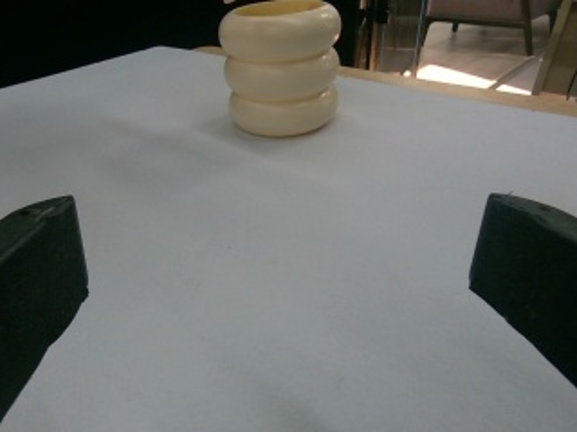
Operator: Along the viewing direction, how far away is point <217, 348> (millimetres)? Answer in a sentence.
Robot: Point <217, 348> appears at a camera distance of 176 millimetres.
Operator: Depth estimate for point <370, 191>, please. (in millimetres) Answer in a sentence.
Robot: The range from the camera to point <370, 191> is 278 millimetres.
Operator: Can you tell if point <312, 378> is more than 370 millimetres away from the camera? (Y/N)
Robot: N
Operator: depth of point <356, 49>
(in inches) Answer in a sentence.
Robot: From the viewpoint of this photo, point <356, 49> is 62.3 inches away.
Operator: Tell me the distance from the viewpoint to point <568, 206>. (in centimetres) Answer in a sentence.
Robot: The range from the camera to point <568, 206> is 25.5 centimetres.
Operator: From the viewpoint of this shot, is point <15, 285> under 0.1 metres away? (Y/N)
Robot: Y
